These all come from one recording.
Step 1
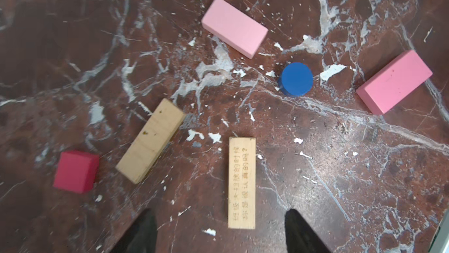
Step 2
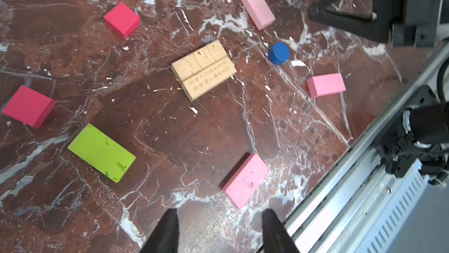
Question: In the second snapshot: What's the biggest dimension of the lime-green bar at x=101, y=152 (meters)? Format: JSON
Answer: {"result_m": 0.062}

